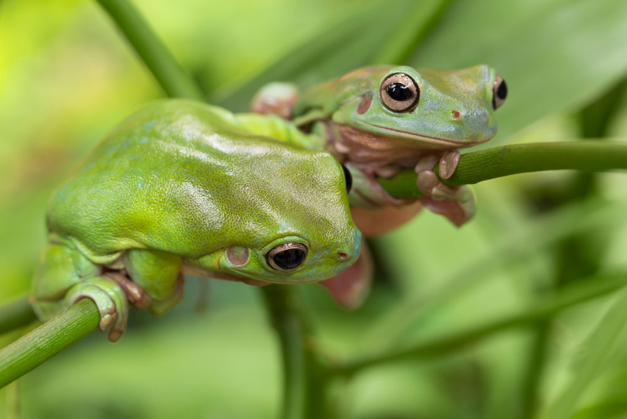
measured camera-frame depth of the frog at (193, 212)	18.8 centimetres
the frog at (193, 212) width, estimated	3.7 centimetres
